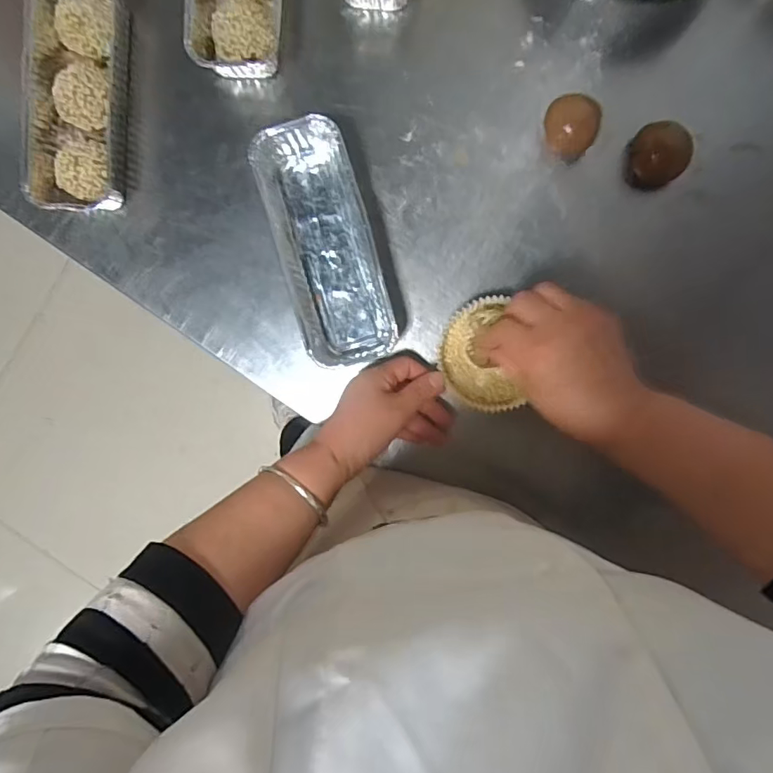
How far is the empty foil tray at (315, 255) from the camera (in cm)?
46.3
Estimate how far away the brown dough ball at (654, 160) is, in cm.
45.2
